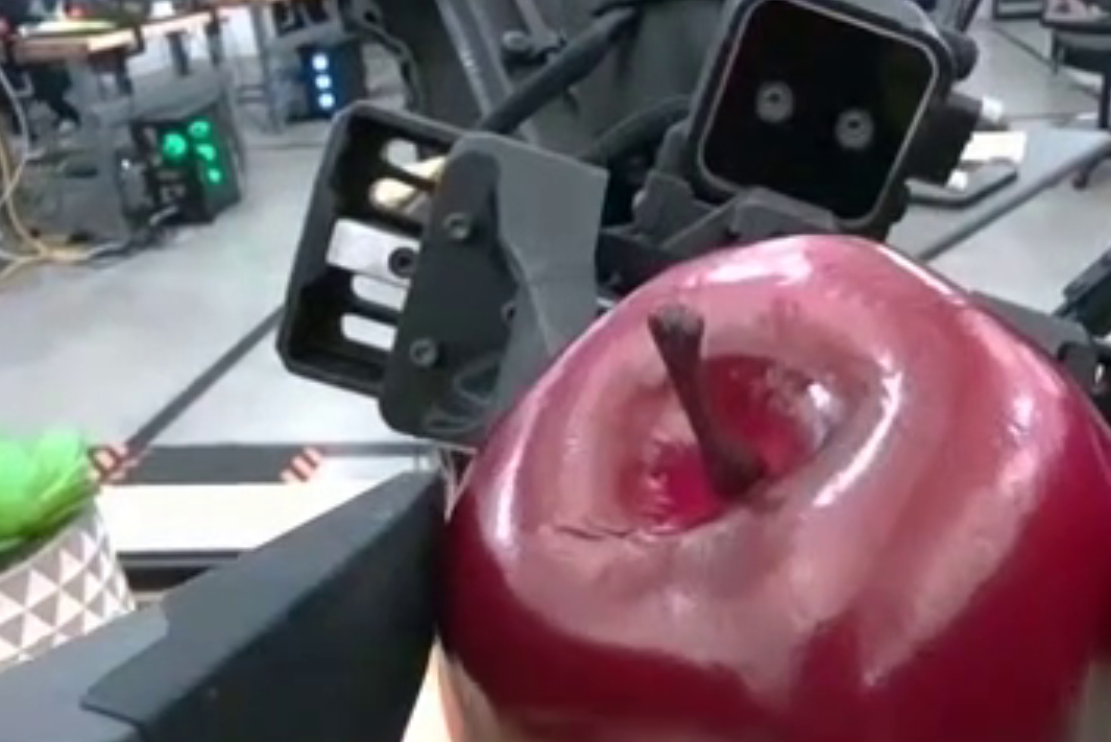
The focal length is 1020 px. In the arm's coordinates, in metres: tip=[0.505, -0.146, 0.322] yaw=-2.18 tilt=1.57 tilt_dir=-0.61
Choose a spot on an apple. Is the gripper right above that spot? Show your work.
Apple: pixel (796, 624)
Spot straight below the gripper: (790, 534)
Gap right in the image ≈ -0.002 m
Gap up in the image ≈ -0.026 m
Image right, in the arm's axes = (cos(yaw), sin(yaw)) = (cos(-2.18), sin(-2.18)) = (-0.572, -0.820)
Image up, in the arm's axes = (-sin(yaw), cos(yaw)) = (0.820, -0.572)
Move = gap right × image right + gap up × image up = -0.002 × (-0.572, -0.820) + (-0.026) × (0.820, -0.572) = (-0.020, 0.017) m
New position = tip + move = (0.505, -0.146) + (-0.020, 0.017) = (0.485, -0.129) m
Length of the move = √((-0.020)² + 0.017²) = 0.026 m
Lined up (within 0.02 m)? 0.026 ≥ 0.02, so no
